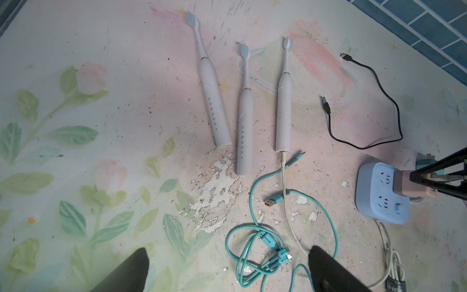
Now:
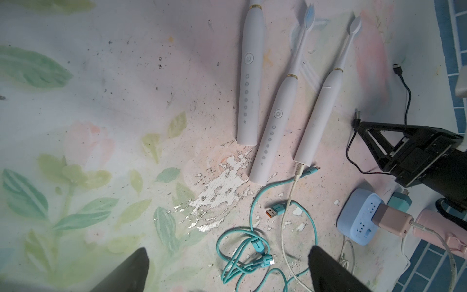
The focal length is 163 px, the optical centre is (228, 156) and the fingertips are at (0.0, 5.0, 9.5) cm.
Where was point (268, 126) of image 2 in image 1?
[239, 129]
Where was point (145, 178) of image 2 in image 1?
[151, 191]
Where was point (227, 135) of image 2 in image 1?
[209, 144]
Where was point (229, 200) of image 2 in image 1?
[226, 198]
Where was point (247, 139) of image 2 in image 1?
[222, 141]
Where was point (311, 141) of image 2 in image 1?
[283, 129]
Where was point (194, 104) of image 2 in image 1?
[178, 129]
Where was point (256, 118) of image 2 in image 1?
[224, 124]
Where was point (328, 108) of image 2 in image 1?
[287, 101]
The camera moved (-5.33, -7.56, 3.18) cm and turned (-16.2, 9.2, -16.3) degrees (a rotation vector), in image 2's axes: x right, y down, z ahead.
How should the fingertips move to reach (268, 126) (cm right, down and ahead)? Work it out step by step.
Match in image 1: (239, 129)
Lens distortion: small
Corrected for the turn = (239, 129) rotated by (16.2, -9.2, 16.3) degrees = (228, 79)
Disparity in y = 79 - 126 = -47 px
Pixels from centre = 79 - 156 = -77 px
Depth = (focal length × move down - pixels from centre × move ahead) / disparity = (163 × (-7.56) - (-77) × 3.18) / (-47) = (-1232.28 - (-244.86)) / (-47) = -987.42 / (-47) = 21.0 cm
Right of the camera ≈ 5.1 cm
Down from the camera ≈ -3.6 cm
Offset = (right, down, depth) - fingertips = (5.1, -3.6, 21.0) - (0.0, 5.0, 9.5) = (5.1, -8.6, 11.5) cm
Would the fingertips close on that exact spot? no
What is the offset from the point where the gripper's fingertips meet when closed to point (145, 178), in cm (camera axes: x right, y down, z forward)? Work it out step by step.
Match in image 1: (151, 191)
Lens distortion: small
Corrected for the turn = (151, 191) rotated by (16.2, -9.2, 16.3) degrees = (116, 117)
Disparity in y = 117 - 178 = -61 px
Pixels from centre = 117 - 156 = -39 px
Depth = (focal length × move down - pixels from centre × move ahead) / disparity = (163 × (-7.56) - (-39) × 3.18) / (-61) = (-1232.28 - (-124.02)) / (-61) = -1108.26 / (-61) = 18.2 cm
Right of the camera ≈ -9.2 cm
Down from the camera ≈ 2.3 cm
Offset = (right, down, depth) - fingertips = (-9.2, 2.3, 18.2) - (0.0, 5.0, 9.5) = (-9.2, -2.7, 8.7) cm
Would the fingertips close on that exact spot? no
